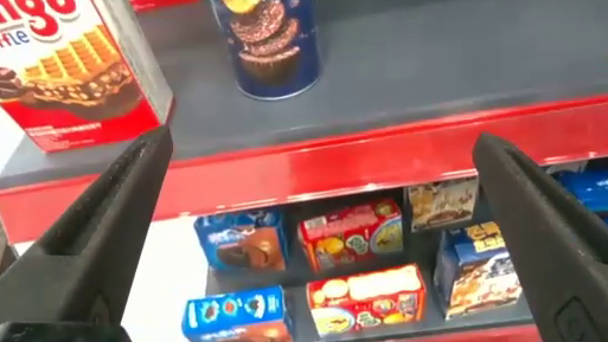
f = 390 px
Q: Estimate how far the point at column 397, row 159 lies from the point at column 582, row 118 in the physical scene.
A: 116 mm.
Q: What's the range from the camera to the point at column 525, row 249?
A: 99 mm.
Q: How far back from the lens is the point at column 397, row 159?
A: 261 mm.
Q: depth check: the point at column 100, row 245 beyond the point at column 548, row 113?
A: No.
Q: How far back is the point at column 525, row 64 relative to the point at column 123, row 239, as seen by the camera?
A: 183 mm.
